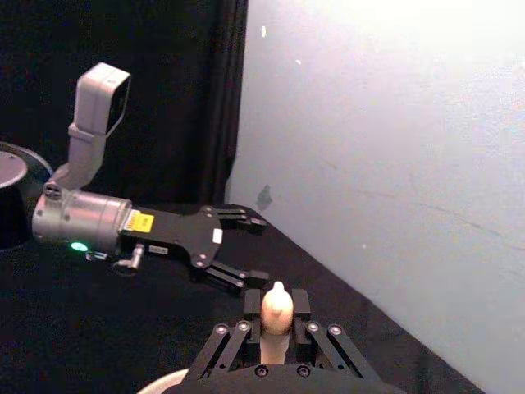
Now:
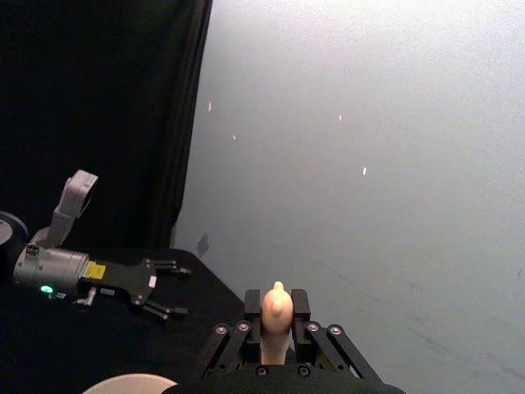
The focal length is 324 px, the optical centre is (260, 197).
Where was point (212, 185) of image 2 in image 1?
[273, 126]
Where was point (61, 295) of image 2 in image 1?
[101, 256]
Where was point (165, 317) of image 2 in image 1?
[239, 284]
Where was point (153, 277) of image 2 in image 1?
[218, 231]
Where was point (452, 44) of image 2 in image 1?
out of view
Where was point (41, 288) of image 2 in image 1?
[71, 245]
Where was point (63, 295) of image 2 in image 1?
[104, 256]
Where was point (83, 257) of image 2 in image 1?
[122, 203]
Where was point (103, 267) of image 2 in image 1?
[151, 217]
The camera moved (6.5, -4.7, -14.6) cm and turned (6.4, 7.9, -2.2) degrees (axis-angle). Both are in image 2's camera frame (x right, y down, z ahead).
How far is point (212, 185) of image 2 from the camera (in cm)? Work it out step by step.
In image 1: (273, 126)
Lens distortion: small
With the camera's turn undone = (273, 126) rotated by (-6.4, -7.9, 2.2) degrees = (230, 163)
Shift in y = 163 - 185 = -22 px
Pixels from centre = 163 - 197 = -34 px
Depth = (focal length * move down - pixels from centre * move ahead) / shift = (324 * (-4.7) - (-34) * (-14.6)) / (-22) = (-1522.8 - 496.4) / (-22) = -2019.2 / (-22) = 91.8 cm
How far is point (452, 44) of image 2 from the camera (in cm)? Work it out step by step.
In image 1: out of view, so can't triangulate
Depth: about 42.8 cm
